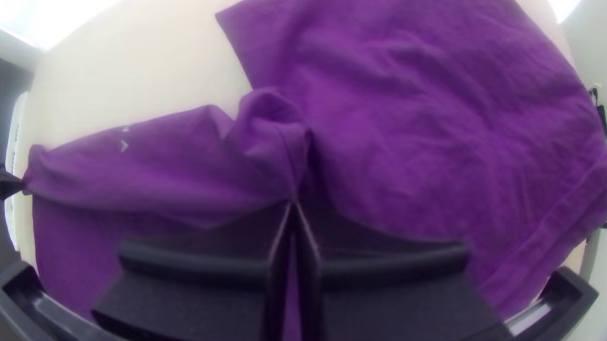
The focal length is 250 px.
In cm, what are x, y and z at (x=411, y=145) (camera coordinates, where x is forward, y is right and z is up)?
(12.3, 5.7, 1.2)

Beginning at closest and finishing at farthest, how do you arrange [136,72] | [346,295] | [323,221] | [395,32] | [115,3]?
[346,295], [323,221], [395,32], [136,72], [115,3]

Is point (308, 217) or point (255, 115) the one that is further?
point (255, 115)

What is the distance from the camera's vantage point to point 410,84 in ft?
0.42

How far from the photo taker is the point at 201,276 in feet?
0.13

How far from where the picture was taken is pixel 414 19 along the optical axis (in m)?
0.13

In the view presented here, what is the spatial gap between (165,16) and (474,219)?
0.36 metres

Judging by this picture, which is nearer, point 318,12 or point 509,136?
point 509,136

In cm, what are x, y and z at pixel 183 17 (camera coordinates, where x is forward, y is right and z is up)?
(22.1, -13.9, 17.3)

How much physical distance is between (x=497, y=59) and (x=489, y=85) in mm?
20

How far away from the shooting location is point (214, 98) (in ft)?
0.66

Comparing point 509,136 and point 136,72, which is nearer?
point 509,136

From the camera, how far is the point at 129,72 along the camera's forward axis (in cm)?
23.3

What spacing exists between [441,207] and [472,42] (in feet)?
0.34

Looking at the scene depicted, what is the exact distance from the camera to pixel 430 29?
0.407 feet

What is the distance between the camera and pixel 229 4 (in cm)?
20.7

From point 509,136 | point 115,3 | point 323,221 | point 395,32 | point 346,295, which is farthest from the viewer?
point 115,3

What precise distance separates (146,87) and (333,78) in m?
0.21

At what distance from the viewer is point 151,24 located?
0.23 m

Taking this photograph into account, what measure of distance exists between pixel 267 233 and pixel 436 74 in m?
0.13

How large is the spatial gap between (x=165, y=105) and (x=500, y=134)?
0.905ft

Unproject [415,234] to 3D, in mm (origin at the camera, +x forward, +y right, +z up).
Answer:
(114, 56, -34)

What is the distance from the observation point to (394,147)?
123mm
